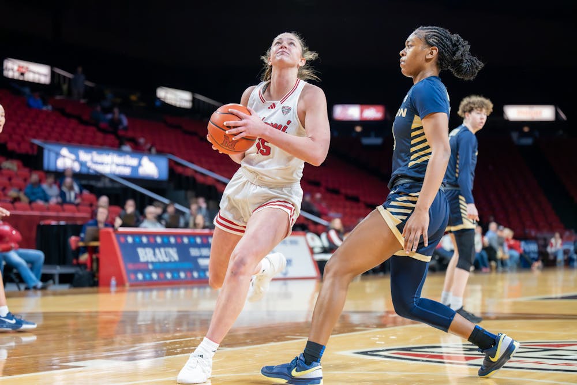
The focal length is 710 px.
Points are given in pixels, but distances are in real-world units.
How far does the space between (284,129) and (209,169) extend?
60.9 ft

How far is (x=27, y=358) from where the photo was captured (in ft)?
14.4

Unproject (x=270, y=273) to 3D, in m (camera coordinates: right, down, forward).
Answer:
(-0.13, 0.57, 5.03)

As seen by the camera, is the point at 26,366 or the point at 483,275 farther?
the point at 483,275

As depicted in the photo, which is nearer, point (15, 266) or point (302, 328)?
point (302, 328)

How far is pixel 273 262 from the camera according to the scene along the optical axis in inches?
199

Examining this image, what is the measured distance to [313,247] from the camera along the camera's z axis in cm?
1543

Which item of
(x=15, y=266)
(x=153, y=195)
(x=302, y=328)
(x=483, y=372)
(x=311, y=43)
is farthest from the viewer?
(x=311, y=43)

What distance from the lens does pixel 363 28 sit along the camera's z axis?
2769 centimetres

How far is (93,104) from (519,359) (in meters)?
20.7

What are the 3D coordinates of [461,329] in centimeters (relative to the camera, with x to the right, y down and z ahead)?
(92, 73, 379)

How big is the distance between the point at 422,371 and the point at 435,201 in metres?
0.97

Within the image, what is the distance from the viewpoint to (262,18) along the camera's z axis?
87.0 ft

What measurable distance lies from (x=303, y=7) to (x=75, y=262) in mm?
15618

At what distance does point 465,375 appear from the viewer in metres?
3.84

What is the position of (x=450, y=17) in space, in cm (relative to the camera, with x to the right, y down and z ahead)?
(603, -652, 2630)

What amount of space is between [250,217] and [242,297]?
0.49 metres

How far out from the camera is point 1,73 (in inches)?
863

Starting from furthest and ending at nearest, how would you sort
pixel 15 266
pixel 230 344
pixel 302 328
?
pixel 15 266, pixel 302 328, pixel 230 344

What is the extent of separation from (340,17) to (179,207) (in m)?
12.6

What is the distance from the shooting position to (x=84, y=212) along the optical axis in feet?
46.8

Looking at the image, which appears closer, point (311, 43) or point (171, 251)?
point (171, 251)

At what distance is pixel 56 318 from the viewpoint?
22.6ft
